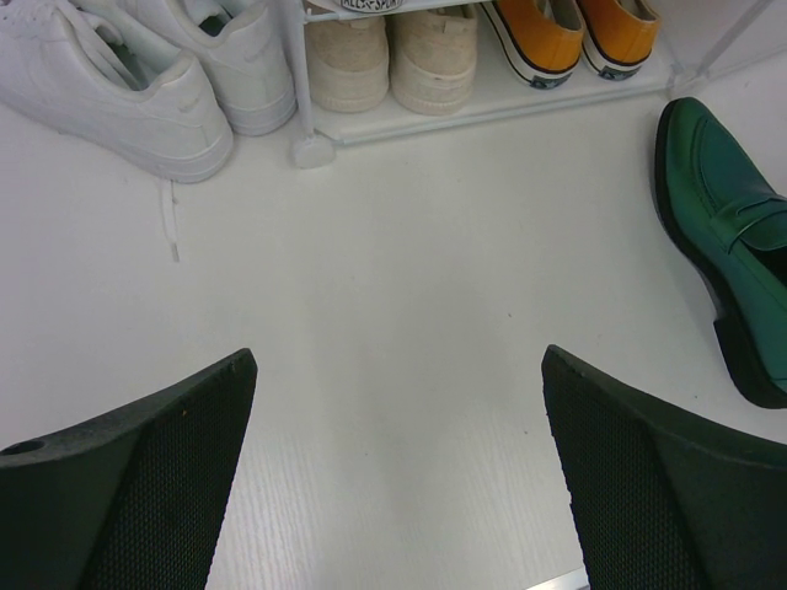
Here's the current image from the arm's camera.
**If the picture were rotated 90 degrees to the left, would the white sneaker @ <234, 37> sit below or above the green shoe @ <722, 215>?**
below

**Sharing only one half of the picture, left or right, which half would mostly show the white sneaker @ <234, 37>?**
left

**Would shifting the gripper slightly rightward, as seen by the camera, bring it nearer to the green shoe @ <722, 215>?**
yes

